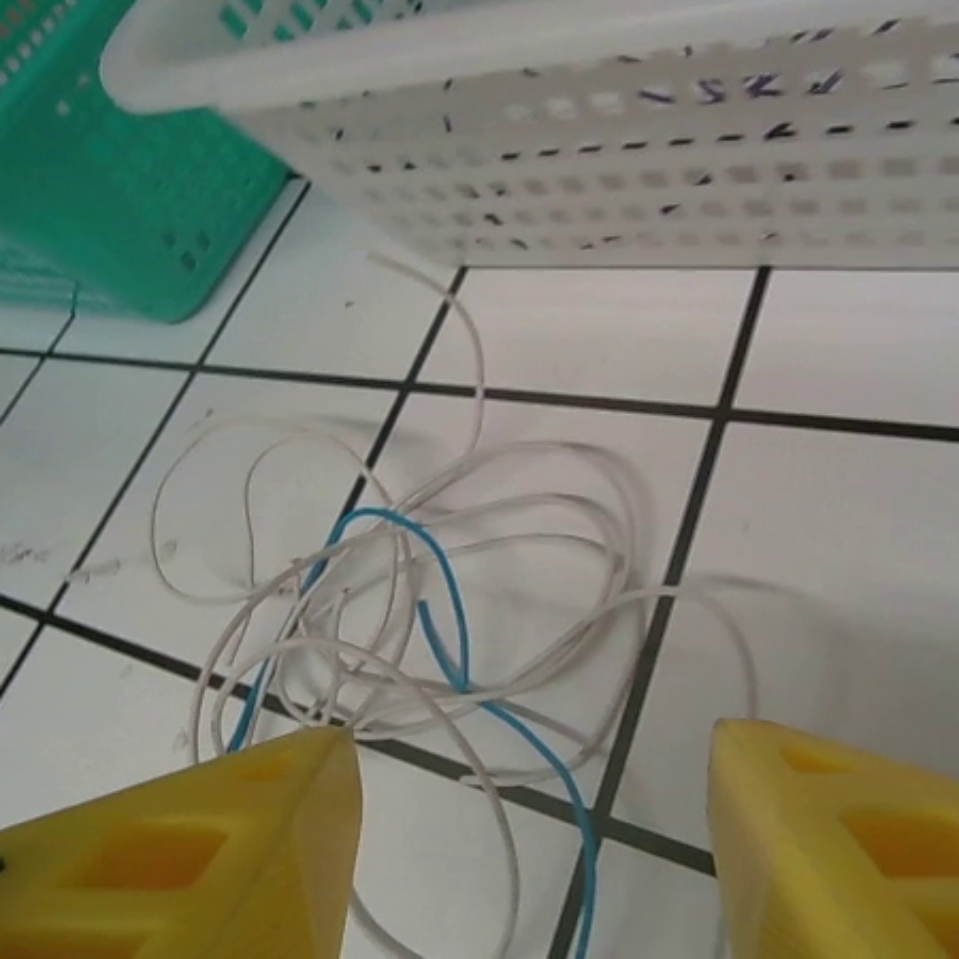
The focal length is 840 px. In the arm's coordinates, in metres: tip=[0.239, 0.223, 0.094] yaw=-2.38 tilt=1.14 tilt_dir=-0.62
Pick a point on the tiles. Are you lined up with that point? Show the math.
Tiles: at (943, 578)
Where the gripper would land if lowered vertically: (715, 890)
Error right in the picture ~ 0.055 m
Error up in the picture ~ 0.053 m
Picture right, in the arm's axes = (cos(yaw), sin(yaw)) = (cos(-2.38), sin(-2.38)) = (-0.724, -0.690)
Picture up, in the arm's axes = (-sin(yaw), cos(yaw)) = (0.690, -0.724)
Move = error right * picture right + error up * picture up = 0.055 * (-0.724, -0.690) + 0.053 * (0.690, -0.724) = (-0.003, -0.076) m
New position = tip + move = (0.239, 0.223) + (-0.003, -0.076) = (0.236, 0.147) m
Length of the move = sqrt((-0.003)**2 + (-0.076)**2) = 0.076 m
Lined up (within 0.02 m)? 0.076 >= 0.02, so no
